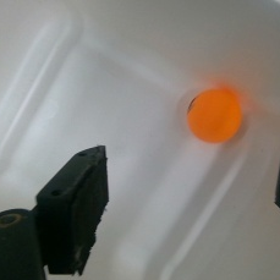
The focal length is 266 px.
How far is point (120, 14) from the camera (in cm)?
21.0
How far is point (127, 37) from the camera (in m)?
0.22
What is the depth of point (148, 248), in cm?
23.3
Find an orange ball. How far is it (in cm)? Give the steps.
Position in the image: (214, 115)
Opposite edges: (187, 115), (241, 115)
Size in the image = 241 - 187 = 54 px
Actual size ≈ 4.1 cm
Distance from the camera = focal length * actual size / size in the image = 266 * 4.1 / 54 = 20.2 cm
